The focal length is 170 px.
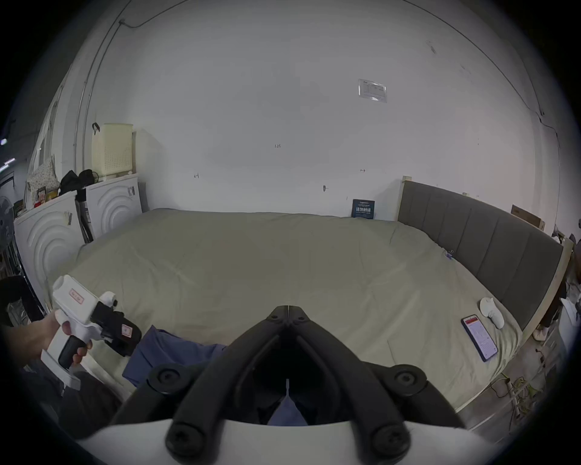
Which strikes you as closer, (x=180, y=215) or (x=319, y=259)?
(x=319, y=259)

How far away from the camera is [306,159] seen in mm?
1102

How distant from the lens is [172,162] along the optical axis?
112.7cm

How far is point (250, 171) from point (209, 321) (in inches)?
40.87

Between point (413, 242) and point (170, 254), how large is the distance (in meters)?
1.068

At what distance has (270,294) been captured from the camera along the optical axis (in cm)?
43.2

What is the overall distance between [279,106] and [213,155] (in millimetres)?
592

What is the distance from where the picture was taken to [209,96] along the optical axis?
0.933 metres

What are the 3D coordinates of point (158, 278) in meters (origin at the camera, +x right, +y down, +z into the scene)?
(-0.414, 0.144, 0.423)

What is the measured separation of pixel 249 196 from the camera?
3.969ft

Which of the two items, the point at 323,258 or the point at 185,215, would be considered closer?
the point at 323,258

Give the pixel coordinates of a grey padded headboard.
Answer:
(477, 239)

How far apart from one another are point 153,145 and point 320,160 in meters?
1.428

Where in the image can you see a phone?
(479,338)

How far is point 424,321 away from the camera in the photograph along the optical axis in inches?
12.34

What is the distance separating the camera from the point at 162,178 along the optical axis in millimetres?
1174

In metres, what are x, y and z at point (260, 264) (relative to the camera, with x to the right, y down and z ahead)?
(-0.099, 0.104, 0.558)

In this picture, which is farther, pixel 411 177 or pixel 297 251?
pixel 411 177

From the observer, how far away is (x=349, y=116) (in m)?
0.969
